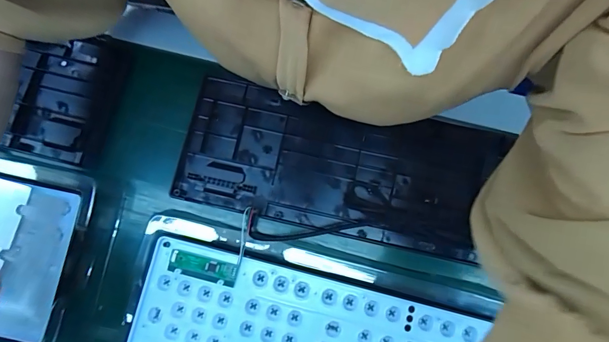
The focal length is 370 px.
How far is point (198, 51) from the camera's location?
16.81 inches

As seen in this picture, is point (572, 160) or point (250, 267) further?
point (250, 267)

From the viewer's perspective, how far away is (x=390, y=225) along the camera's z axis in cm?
34.9

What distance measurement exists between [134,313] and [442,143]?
32.8 centimetres

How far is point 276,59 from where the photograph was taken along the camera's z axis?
24.4cm

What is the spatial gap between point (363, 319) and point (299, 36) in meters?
0.241

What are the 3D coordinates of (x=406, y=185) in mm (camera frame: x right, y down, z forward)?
(99, 14, 363)

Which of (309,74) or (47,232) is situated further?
(47,232)

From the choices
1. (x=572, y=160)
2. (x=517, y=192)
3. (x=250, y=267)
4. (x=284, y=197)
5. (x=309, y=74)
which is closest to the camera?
(x=572, y=160)

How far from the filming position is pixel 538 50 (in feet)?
0.557

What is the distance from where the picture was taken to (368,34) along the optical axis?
0.194 metres

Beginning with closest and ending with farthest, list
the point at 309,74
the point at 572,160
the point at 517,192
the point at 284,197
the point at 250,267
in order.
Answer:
the point at 572,160, the point at 517,192, the point at 309,74, the point at 250,267, the point at 284,197

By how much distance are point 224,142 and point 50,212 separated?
167 mm

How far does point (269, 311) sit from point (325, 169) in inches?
5.65

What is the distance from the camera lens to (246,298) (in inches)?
13.03

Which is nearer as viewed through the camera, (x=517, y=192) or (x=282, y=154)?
(x=517, y=192)

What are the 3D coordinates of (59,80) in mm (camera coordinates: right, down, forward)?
(-258, -95, 393)

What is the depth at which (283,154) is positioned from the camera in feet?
1.232

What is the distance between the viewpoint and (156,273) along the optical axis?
334 millimetres

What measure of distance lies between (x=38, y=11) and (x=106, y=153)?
146 mm

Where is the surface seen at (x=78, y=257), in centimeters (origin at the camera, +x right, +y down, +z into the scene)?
(-21.1, 8.1, 34.8)

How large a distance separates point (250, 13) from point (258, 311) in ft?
0.801

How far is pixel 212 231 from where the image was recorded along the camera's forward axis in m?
0.334
